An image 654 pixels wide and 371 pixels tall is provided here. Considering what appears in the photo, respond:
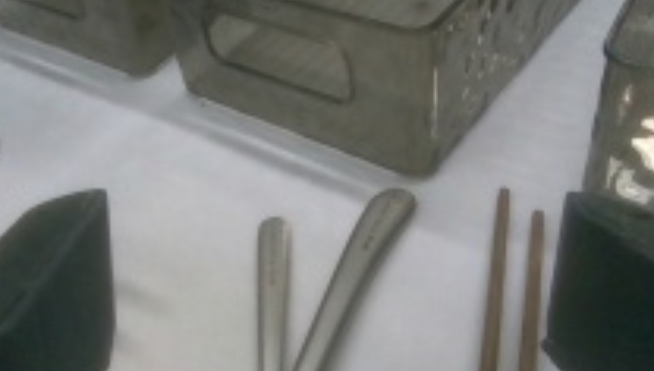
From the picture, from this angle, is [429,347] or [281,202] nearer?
[429,347]

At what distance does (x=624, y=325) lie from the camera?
0.086 m

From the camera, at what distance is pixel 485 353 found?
237 mm

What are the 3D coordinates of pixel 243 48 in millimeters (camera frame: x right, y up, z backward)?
(-39, 63, -314)

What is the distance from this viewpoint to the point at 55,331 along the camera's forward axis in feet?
0.241

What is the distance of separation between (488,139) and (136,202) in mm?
164

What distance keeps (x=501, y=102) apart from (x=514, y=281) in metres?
0.108

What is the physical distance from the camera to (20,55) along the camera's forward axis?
0.417m

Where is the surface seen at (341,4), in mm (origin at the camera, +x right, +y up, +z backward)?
(8, 109, -414)

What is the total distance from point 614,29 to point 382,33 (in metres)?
0.078

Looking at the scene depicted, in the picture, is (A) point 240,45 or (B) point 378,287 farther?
(A) point 240,45

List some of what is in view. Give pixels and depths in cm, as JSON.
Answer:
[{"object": "fork handle", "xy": [275, 293], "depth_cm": 26.2}, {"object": "knife", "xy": [328, 328], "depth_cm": 24.4}]

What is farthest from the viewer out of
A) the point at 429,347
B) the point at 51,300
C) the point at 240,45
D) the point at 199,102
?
the point at 199,102

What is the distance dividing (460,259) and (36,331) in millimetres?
218

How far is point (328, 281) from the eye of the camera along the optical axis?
10.60 inches

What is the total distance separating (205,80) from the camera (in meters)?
0.349

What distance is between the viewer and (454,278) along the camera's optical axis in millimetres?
264

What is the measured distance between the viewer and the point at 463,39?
10.87 inches
